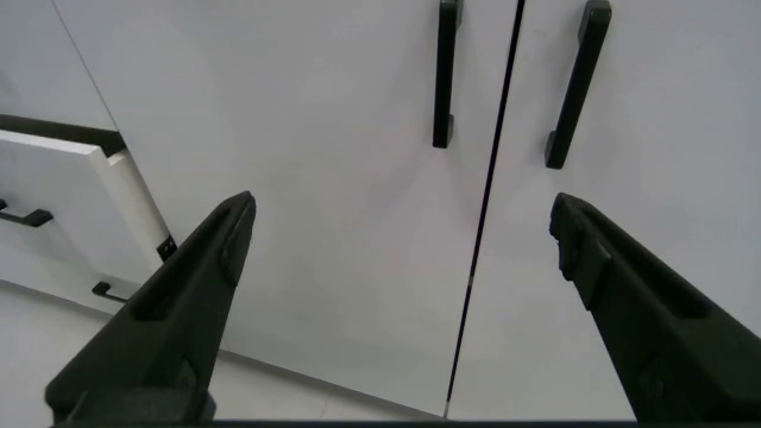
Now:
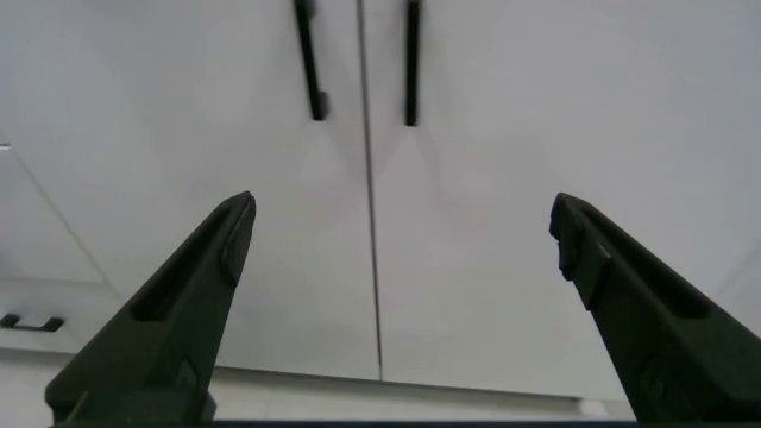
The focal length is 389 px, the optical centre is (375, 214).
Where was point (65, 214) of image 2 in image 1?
[160, 203]
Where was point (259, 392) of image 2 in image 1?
[316, 399]
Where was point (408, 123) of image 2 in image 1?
[549, 165]
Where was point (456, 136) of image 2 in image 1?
[602, 180]
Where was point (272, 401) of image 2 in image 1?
[328, 410]
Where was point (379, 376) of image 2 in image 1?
[444, 412]
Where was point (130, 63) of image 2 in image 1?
[245, 63]
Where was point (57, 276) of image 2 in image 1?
[145, 257]
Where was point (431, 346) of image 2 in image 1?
[509, 393]
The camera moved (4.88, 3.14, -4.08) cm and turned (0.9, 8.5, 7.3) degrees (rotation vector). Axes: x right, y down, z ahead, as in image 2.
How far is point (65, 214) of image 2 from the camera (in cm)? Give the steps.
Same point in image 1: (160, 203)
Lens distortion: small
With the camera's turn undone = (160, 203) rotated by (-0.9, -8.5, -7.3) degrees = (78, 242)
Shift in y = 242 - 214 = 28 px
Pixels from centre = 242 - 214 = 28 px
Depth = (focal length * move down - pixels from centre * move ahead) / shift = (389 * 3.14 - 28 * (-4.08)) / 28 = (1221.46 - (-114.24)) / 28 = 1335.7 / 28 = 47.7 cm
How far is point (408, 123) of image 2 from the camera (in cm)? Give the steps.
Same point in image 1: (549, 165)
Lens distortion: small
With the camera's turn undone = (549, 165) rotated by (-0.9, -8.5, -7.3) degrees = (477, 157)
Shift in x = 477 - 408 = 69 px
Pixels from centre = 477 - 375 = 102 px
Depth = (focal length * move right - pixels from centre * move ahead) / shift = (389 * 4.88 - 102 * (-4.08)) / 69 = (1898.32 - (-416.16)) / 69 = 2314.48 / 69 = 33.5 cm
